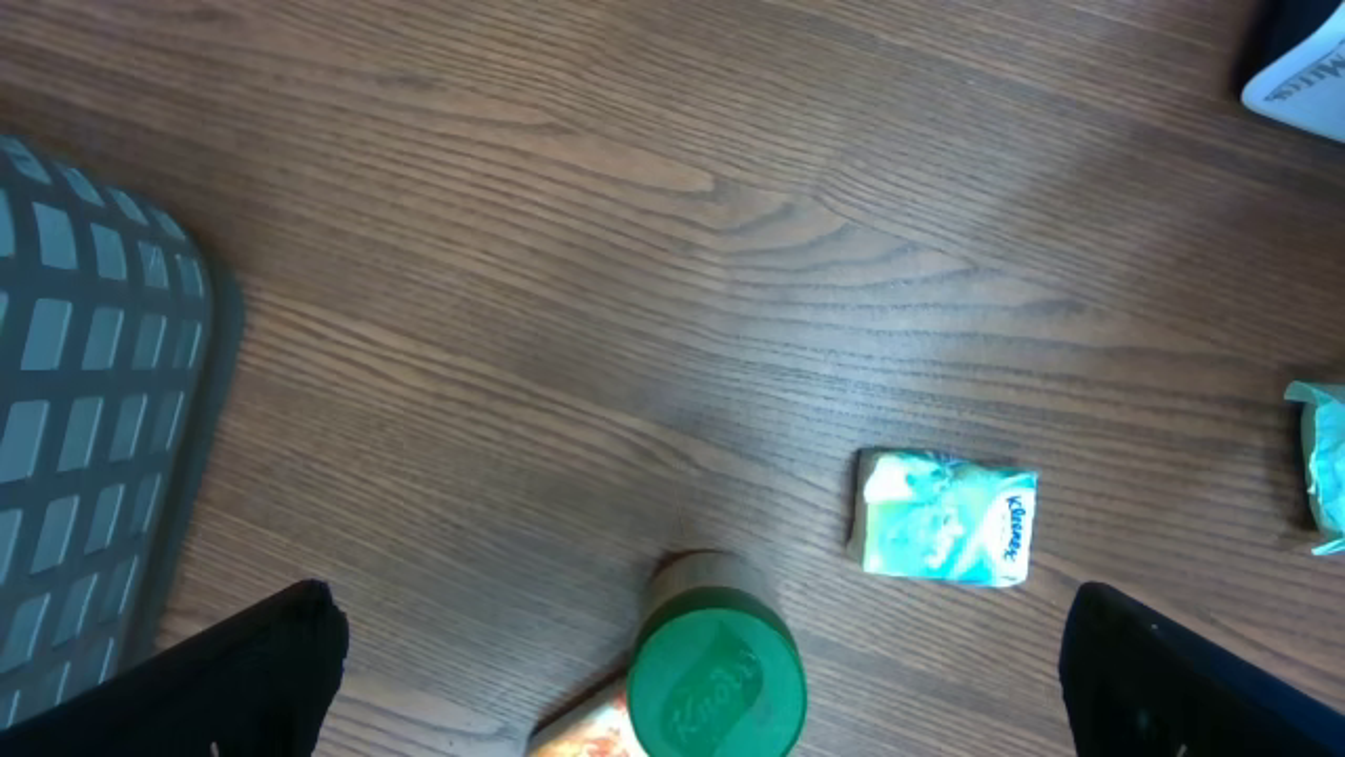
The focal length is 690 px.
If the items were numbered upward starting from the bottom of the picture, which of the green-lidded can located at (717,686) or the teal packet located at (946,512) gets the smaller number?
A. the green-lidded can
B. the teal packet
A

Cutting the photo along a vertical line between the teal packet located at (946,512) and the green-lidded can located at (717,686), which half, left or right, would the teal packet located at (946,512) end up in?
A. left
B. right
B

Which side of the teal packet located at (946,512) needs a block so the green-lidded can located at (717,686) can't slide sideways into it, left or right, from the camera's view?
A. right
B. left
B

